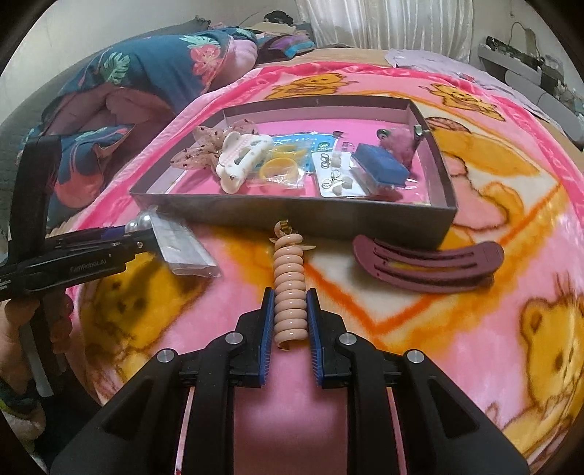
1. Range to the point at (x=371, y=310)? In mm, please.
118 millimetres, roughly.
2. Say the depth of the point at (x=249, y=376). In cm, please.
I'd estimate 6.5 centimetres.
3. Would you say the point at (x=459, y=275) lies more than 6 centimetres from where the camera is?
Yes.
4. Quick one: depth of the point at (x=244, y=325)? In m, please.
Its depth is about 0.091 metres.
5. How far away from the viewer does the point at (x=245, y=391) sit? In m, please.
That's 0.100 metres.
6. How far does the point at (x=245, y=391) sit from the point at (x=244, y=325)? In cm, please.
Straight line: 4.6 centimetres.
